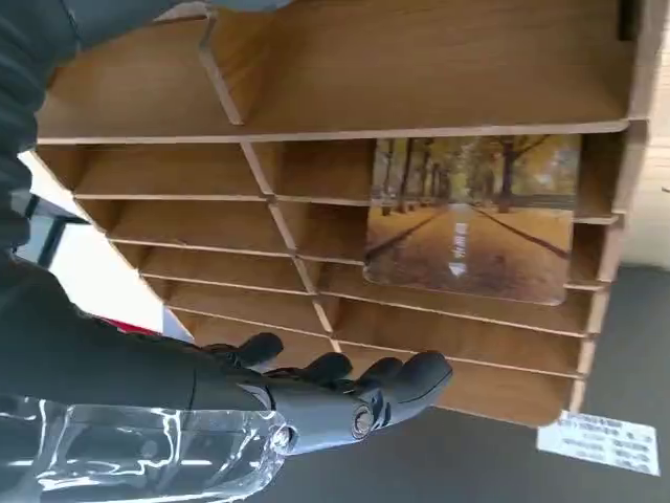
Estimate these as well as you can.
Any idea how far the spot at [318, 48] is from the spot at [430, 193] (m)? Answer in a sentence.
The 3D distance between the spot at [318, 48] and the spot at [430, 193] comes to 0.054 metres.
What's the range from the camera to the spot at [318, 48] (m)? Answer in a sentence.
The camera is separated from the spot at [318, 48] by 0.132 metres.
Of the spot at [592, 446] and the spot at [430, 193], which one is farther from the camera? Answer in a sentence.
Measured from the camera, the farther of the spot at [430, 193] and the spot at [592, 446] is the spot at [592, 446].
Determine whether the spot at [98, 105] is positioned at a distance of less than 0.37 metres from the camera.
yes
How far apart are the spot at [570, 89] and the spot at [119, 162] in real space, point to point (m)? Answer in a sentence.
The vector from the spot at [570, 89] to the spot at [119, 162] has a length of 0.166 metres.
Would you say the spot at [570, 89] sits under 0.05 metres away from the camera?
no
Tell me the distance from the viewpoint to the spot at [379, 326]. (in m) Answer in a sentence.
The camera sees the spot at [379, 326] at a depth of 0.196 metres.
